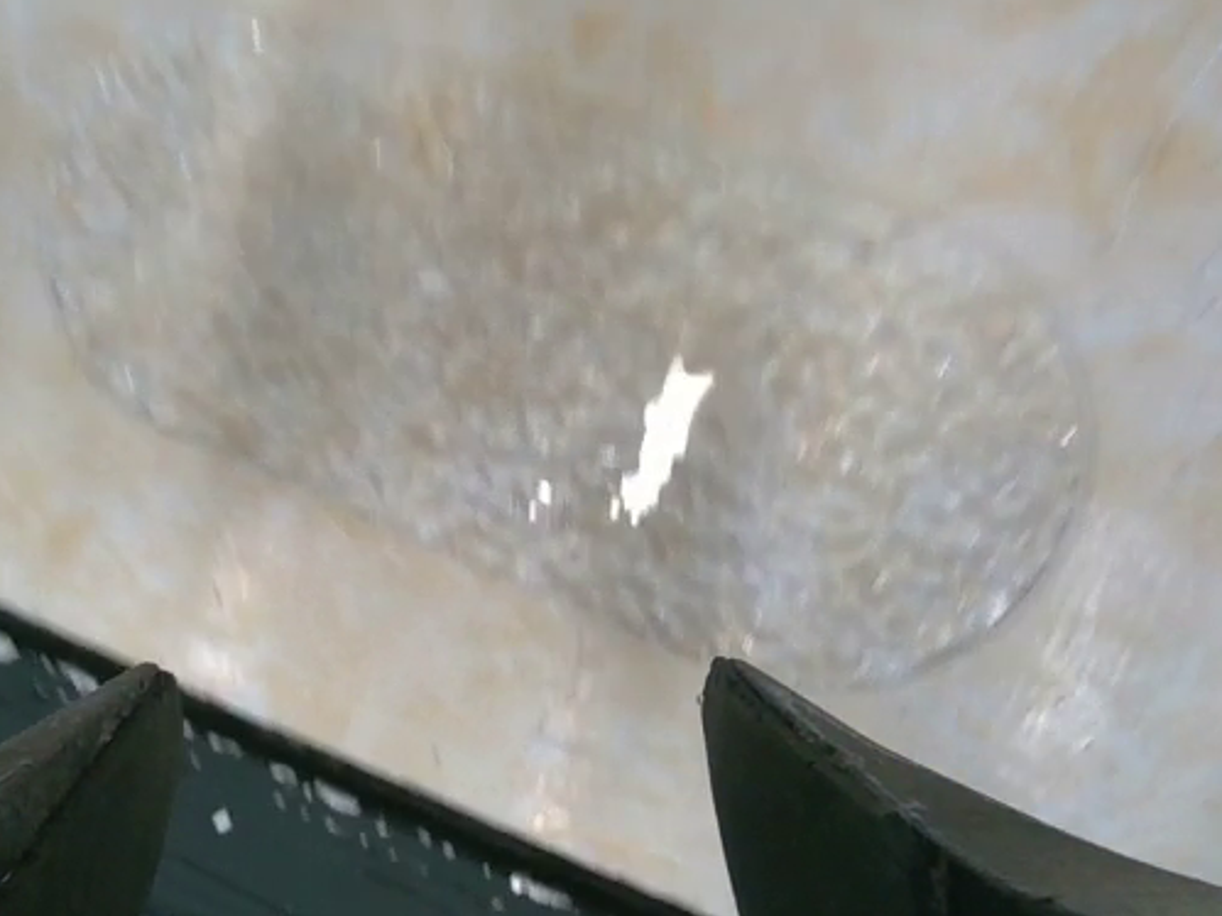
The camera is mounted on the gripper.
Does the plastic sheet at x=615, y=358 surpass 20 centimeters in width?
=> no
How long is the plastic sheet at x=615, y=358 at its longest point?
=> 30.3 centimeters
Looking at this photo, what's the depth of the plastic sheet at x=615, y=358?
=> 27.4 centimeters
